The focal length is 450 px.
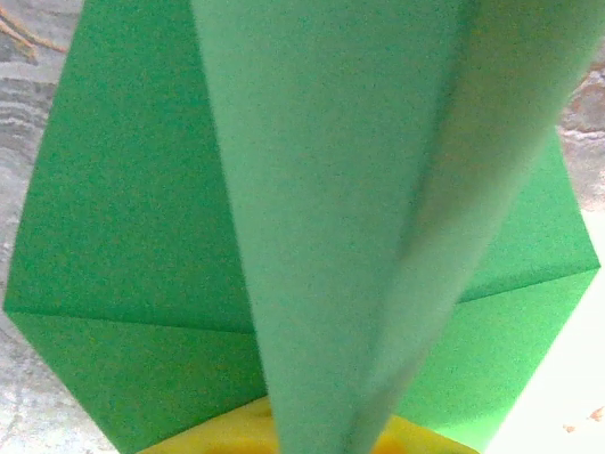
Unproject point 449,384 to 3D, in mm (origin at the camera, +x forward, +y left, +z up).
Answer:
(85, -28, -30)

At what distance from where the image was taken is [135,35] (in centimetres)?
6.8

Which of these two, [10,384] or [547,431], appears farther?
[547,431]

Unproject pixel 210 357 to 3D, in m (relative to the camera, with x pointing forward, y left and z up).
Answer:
(0.075, 0.016, -0.022)

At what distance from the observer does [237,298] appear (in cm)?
7.3

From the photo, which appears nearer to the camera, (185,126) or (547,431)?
(185,126)

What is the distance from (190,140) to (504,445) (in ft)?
0.342

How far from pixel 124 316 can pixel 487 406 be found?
0.072 meters

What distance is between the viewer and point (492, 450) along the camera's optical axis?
11.0 centimetres

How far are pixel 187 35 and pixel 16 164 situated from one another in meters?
0.036

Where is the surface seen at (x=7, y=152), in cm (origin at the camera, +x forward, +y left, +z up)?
(7.3, 4.9, 1.2)

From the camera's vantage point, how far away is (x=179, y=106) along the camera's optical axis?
70 millimetres

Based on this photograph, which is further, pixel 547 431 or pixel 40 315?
pixel 547 431

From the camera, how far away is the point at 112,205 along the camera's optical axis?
0.069 m

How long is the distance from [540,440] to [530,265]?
0.194 ft

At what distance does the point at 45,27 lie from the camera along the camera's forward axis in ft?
0.225

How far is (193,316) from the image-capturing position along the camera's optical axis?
73 mm

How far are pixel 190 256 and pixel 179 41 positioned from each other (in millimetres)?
33

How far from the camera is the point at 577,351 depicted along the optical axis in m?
0.104

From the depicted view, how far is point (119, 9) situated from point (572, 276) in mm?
91

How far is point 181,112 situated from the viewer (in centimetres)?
7.0
